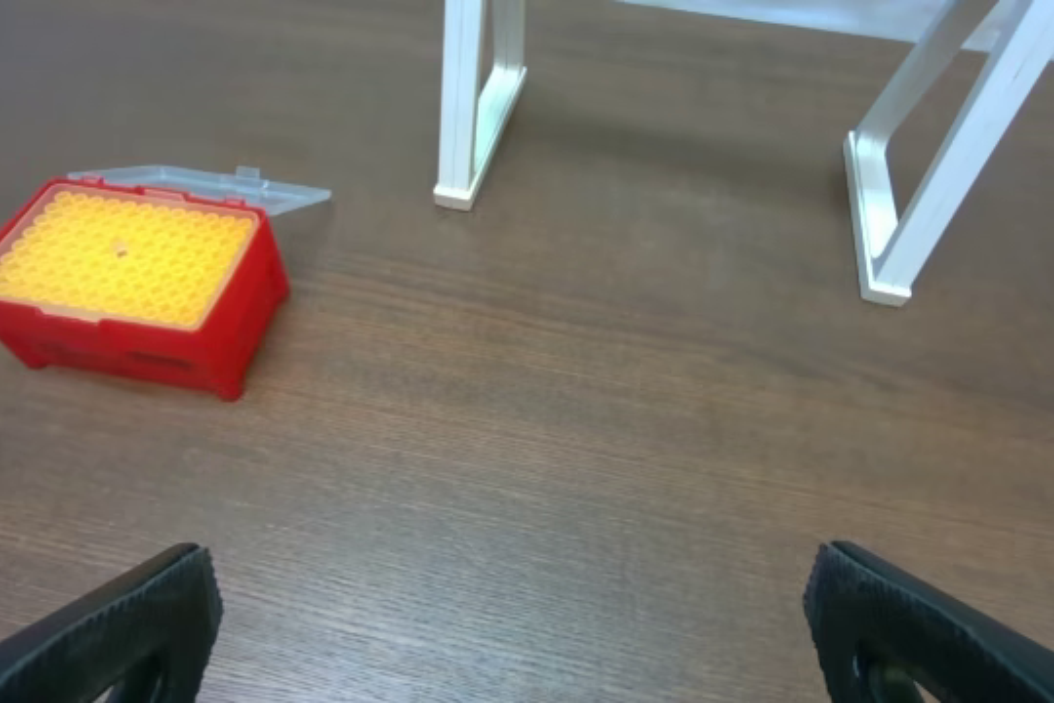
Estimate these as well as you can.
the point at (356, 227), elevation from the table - 0.0 cm.
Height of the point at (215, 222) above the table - 5.9 cm.
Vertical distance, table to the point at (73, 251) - 5.8 cm.
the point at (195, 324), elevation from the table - 5.9 cm.
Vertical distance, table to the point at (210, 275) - 5.8 cm.
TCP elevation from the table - 19.7 cm.
